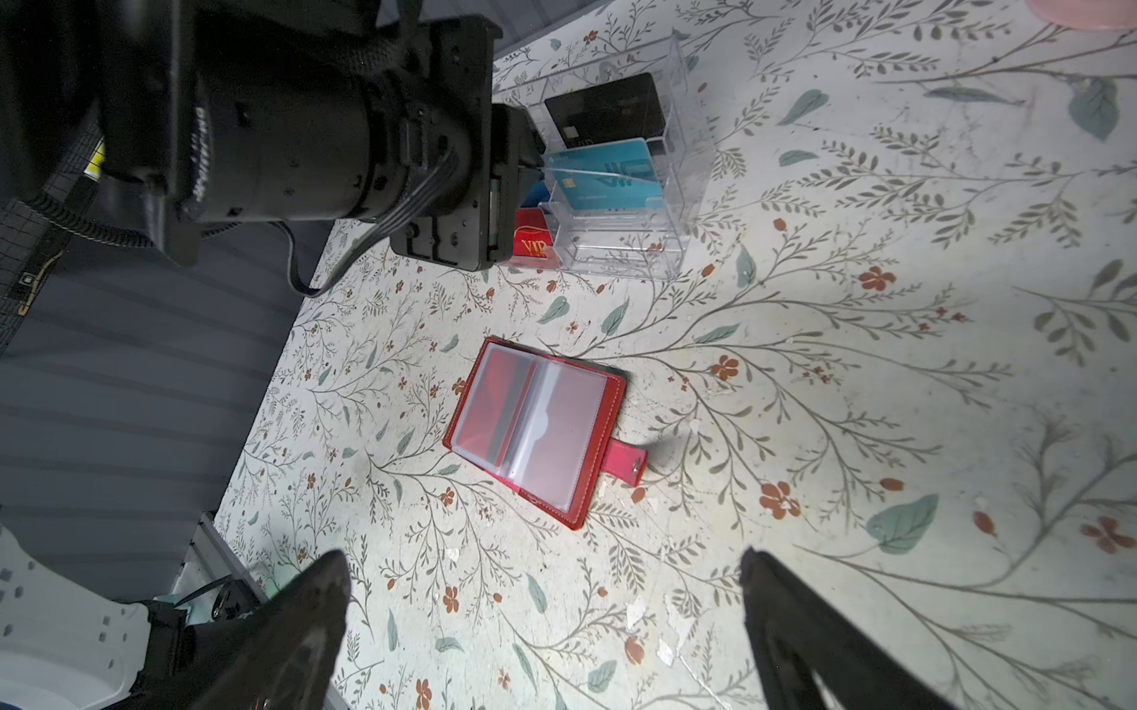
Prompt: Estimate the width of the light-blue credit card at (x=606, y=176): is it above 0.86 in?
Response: Yes

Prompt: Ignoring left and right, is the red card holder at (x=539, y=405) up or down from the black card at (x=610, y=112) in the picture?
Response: down

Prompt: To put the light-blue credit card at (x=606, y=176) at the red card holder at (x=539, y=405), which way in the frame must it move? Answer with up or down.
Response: down

